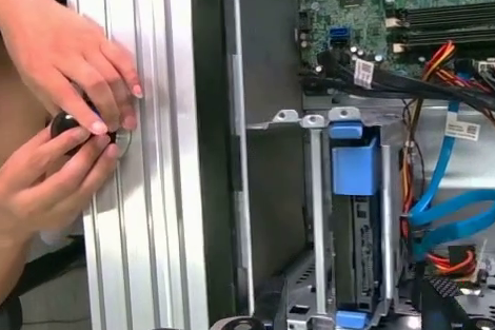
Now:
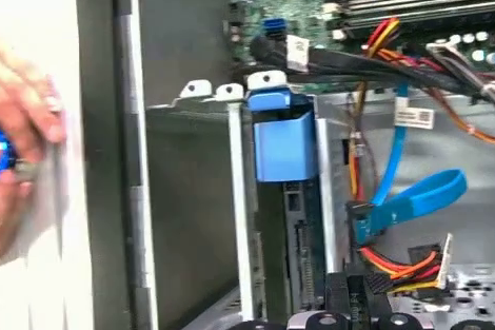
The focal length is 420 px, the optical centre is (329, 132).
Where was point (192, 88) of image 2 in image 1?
[282, 115]
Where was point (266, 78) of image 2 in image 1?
[344, 113]
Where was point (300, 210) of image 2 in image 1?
[366, 217]
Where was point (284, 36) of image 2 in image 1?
[348, 45]
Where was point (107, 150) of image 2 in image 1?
[218, 163]
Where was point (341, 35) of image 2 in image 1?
[400, 49]
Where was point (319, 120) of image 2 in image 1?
[384, 147]
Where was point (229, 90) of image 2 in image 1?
[312, 119]
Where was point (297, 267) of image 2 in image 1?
[361, 260]
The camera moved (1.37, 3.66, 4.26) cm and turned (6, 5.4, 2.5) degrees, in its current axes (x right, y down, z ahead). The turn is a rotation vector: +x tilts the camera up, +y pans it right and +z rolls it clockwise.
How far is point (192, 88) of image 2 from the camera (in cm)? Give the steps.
In image 1: (282, 115)
Lens distortion: small
Without the rotation = (282, 115) rotated by (-6, -5.4, -2.5) degrees = (242, 162)
Shift in y = 162 - 88 = 74 px
Pixels from centre = 162 - 132 = 30 px
Depth = (focal length * move down - pixels from centre * move ahead) / shift = (420 * 3.66 - 30 * 4.26) / 74 = (1537.2 - 127.8) / 74 = 1409.4 / 74 = 19.0 cm
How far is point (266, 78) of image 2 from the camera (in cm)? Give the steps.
In image 1: (344, 113)
Lens distortion: small
Without the rotation = (344, 113) rotated by (-6, -5.4, -2.5) degrees = (304, 157)
Shift in y = 157 - 78 = 79 px
Pixels from centre = 157 - 132 = 25 px
Depth = (focal length * move down - pixels from centre * move ahead) / shift = (420 * 3.66 - 25 * 4.26) / 79 = (1537.2 - 106.5) / 79 = 1430.7 / 79 = 18.1 cm
